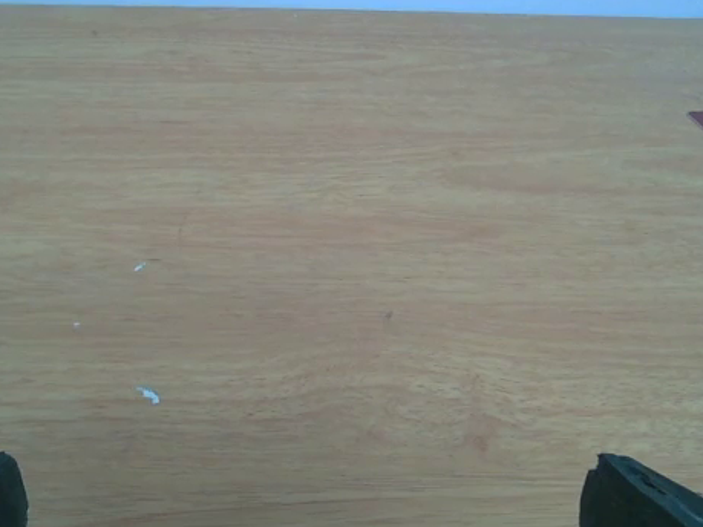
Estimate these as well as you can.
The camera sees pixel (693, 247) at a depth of 27.6 cm.
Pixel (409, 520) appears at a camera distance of 17.7 cm.
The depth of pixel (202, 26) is 39.0 cm.
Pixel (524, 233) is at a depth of 27.3 cm.
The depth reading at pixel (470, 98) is 35.2 cm.
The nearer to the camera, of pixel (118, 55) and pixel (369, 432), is pixel (369, 432).
